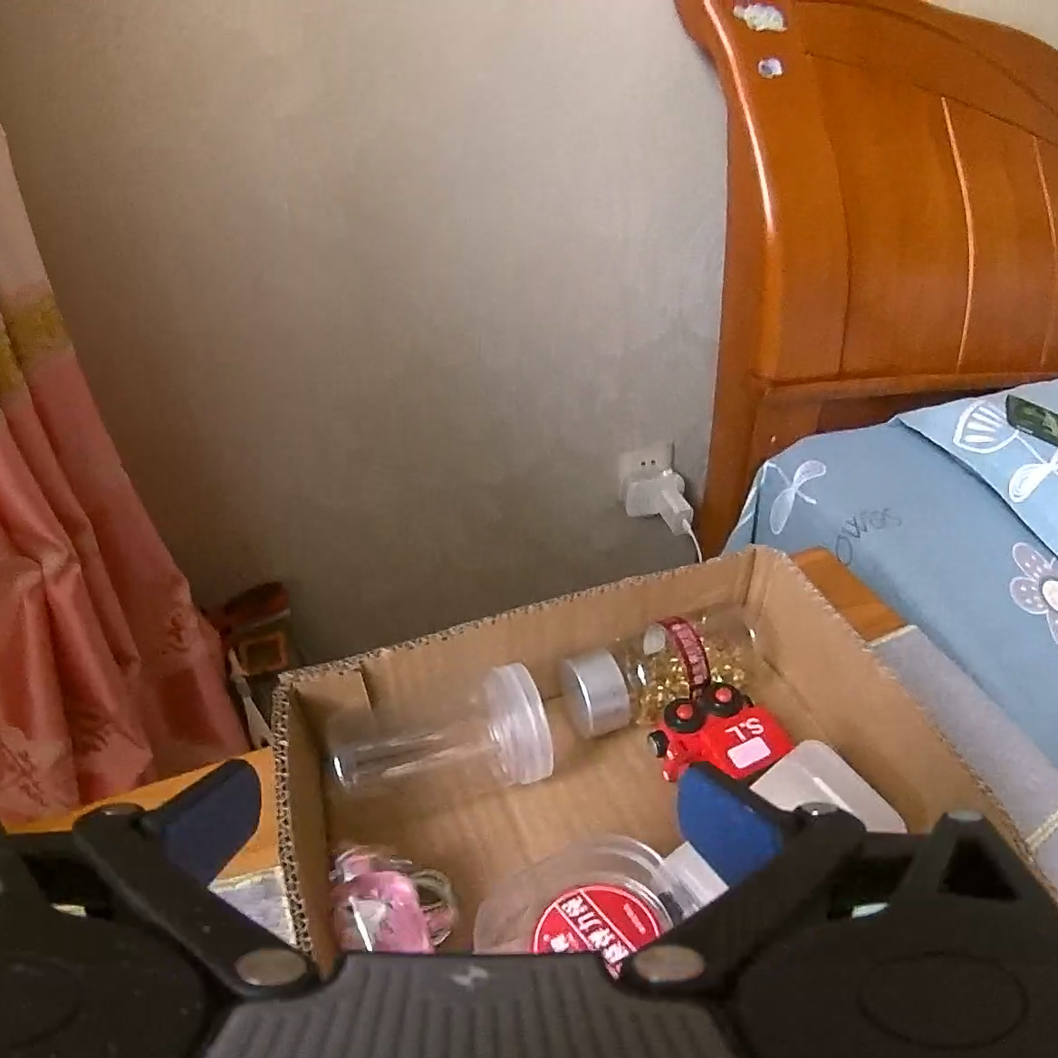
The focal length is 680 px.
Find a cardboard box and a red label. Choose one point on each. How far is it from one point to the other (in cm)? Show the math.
Cardboard box: pixel (827, 688), depth: about 29.3 cm
Red label: pixel (681, 631), depth: about 30.4 cm
Gap in the image plane: about 8.0 cm
Depth gap = 30.4 - 29.3 = 1.1 cm
Straight-line distance = sqrt(gap in the image plane^2 + depth gap^2) = sqrt(8.0^2 + 1.1^2) = 8.1 cm
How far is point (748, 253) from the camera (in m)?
0.61
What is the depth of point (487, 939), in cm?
20.3
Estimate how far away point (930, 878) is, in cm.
6.5
